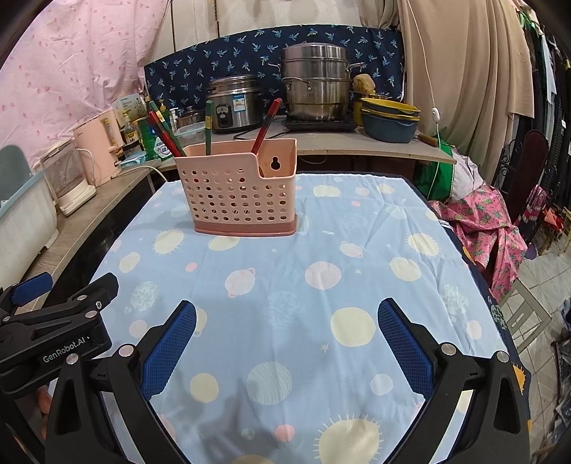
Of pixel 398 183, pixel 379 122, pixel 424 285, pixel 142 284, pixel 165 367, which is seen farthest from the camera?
pixel 379 122

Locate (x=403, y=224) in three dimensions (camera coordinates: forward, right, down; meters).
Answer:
(0.381, 0.219, -0.016)

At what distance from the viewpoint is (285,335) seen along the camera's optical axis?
9.18 inches

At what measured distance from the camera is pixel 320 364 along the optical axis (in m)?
0.204

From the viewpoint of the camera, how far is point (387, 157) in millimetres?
723

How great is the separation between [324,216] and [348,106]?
66.9 centimetres

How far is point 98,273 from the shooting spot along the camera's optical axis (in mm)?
313

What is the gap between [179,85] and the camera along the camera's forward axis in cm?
98.7

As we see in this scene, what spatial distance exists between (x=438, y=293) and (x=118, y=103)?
1.434 m

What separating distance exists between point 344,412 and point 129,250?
0.428 meters

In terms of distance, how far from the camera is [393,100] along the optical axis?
888 mm

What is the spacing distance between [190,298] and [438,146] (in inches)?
38.41

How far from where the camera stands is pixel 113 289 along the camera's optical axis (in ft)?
0.424

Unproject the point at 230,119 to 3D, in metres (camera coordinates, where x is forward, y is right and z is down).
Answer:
(0.856, -0.232, -0.478)

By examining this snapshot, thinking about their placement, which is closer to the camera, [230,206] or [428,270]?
[428,270]

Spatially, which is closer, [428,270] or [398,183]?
[428,270]

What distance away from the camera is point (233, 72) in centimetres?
95.1

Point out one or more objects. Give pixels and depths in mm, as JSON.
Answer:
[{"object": "steel steamer", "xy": [315, 83], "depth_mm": 687}, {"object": "pink perforated utensil holder", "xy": [238, 188], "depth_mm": 324}, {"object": "rice cooker", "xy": [235, 105], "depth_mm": 821}, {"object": "blue planet-print tablecloth", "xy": [322, 286], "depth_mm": 282}]
